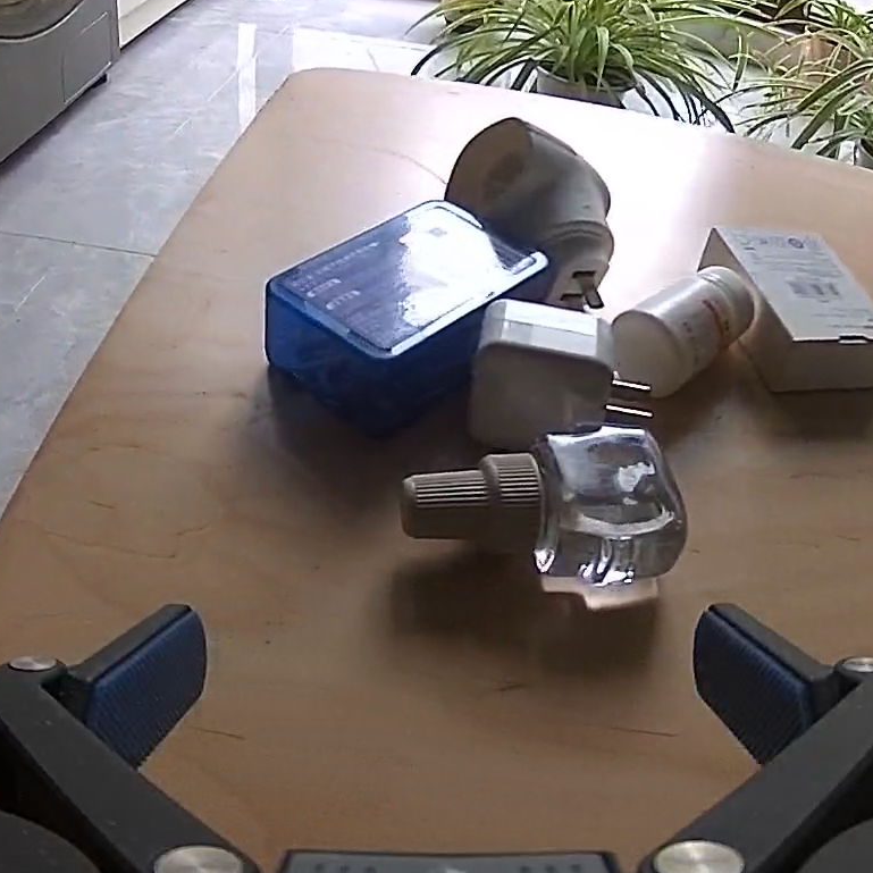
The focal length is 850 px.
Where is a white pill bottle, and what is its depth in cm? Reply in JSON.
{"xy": [688, 330], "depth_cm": 27.1}
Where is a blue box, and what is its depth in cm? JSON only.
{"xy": [394, 311], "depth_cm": 25.3}
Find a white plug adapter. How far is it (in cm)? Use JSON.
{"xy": [537, 372], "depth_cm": 23.9}
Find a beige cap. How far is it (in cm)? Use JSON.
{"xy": [476, 501], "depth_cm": 21.6}
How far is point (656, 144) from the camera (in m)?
0.437
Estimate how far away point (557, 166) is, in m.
0.296
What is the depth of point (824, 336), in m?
0.285
